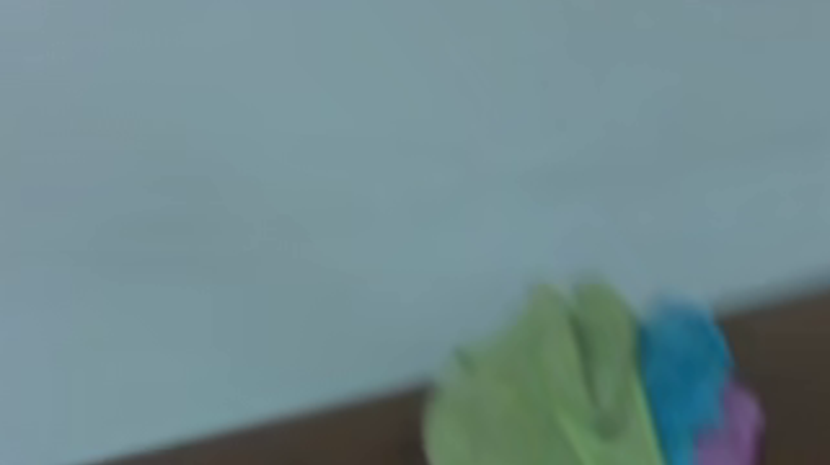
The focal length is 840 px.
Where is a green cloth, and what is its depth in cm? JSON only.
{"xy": [544, 443], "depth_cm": 45.0}
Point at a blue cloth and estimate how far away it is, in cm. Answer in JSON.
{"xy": [686, 365], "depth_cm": 51.0}
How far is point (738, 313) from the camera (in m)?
0.655
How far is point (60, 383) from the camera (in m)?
0.584
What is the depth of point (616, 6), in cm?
60.2
